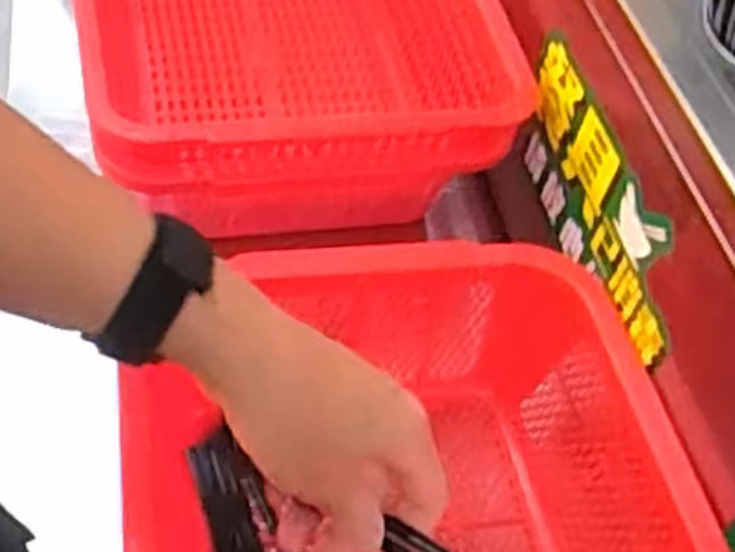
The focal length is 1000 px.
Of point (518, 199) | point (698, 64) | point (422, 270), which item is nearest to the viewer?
point (698, 64)

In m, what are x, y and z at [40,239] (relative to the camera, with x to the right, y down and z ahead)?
(-0.120, -0.013, 0.356)

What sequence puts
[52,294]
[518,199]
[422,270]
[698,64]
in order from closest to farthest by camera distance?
[52,294] → [698,64] → [422,270] → [518,199]

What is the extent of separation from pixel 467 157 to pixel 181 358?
0.865 ft

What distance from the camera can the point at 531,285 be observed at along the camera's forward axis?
56.5 centimetres

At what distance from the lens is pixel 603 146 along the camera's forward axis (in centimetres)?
56.4

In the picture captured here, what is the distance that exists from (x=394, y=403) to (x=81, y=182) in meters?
0.160

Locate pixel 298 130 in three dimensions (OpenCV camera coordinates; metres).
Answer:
(-0.038, -0.079, 0.542)

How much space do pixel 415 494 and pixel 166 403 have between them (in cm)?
16.1

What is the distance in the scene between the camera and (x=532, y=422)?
0.575 meters

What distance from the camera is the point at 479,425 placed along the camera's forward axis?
581 mm

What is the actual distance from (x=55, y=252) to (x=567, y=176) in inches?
13.23

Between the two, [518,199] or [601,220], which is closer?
[601,220]

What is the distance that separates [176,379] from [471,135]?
0.714 ft

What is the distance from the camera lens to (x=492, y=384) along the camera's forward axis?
1.905 feet

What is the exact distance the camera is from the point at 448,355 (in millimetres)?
583

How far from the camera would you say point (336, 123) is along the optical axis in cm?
55.4

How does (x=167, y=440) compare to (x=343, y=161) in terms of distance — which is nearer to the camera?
(x=167, y=440)

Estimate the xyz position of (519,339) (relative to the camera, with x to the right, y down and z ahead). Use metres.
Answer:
(0.081, 0.034, 0.573)

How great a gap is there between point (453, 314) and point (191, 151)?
17.5cm

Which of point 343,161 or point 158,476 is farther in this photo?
point 343,161

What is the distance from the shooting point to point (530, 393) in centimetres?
57.7

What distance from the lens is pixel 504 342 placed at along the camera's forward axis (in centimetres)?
57.6
